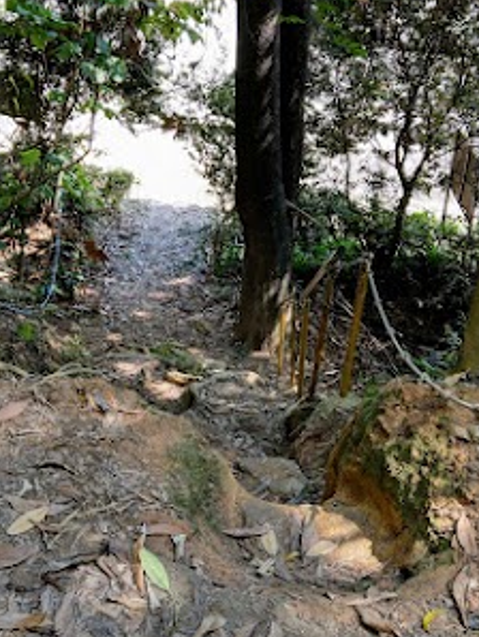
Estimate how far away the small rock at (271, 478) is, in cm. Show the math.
Opposite edges: (236, 462), (305, 487)
Real size ≈ 31.7 cm
Size in the image = √((305 − 236)² + (487 − 462)²) = 73 px
Focal length ≈ 660 px
Depth = focal length × real size / size in the image = 660 × 31.7 / 73 = 286.6 cm
